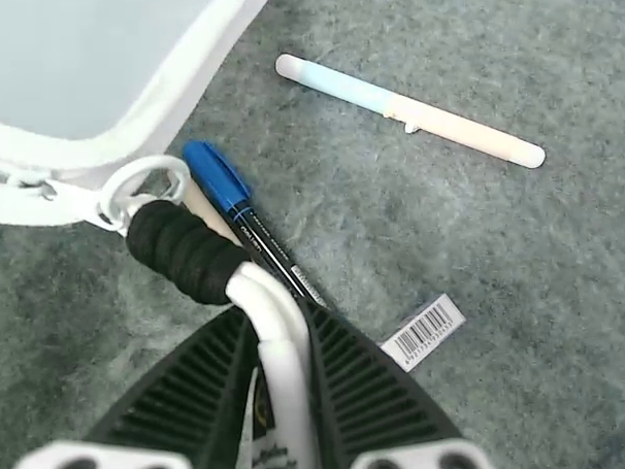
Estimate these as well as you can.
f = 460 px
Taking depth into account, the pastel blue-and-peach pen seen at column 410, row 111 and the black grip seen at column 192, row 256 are 15.9 centimetres apart.
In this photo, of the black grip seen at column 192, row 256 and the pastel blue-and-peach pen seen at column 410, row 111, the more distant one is the pastel blue-and-peach pen.
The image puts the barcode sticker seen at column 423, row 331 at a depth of 20.0 centimetres.
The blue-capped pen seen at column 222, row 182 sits 22.6 centimetres from the camera.
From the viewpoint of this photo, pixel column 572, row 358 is 21.4 centimetres away.
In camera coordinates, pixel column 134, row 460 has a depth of 7.3 centimetres.
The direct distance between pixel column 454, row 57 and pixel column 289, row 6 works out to 9.4 centimetres.
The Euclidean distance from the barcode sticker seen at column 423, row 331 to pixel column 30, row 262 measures 18.9 centimetres.
